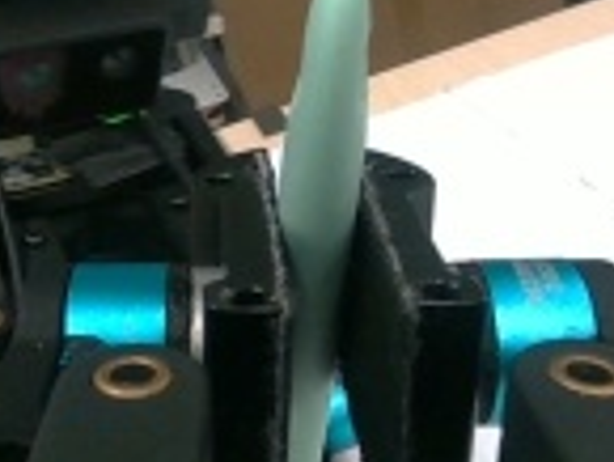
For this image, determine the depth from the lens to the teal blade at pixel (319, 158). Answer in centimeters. About 9.6 cm from the camera.
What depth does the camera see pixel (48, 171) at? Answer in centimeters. 20.8 cm or so.
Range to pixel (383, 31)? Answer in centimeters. Roughly 196.5 cm from the viewpoint.
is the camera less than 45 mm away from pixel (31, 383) no
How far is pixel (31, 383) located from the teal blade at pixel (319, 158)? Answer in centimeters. Looks like 3.7 cm.
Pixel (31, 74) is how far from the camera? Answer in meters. Roughly 0.198 m from the viewpoint.
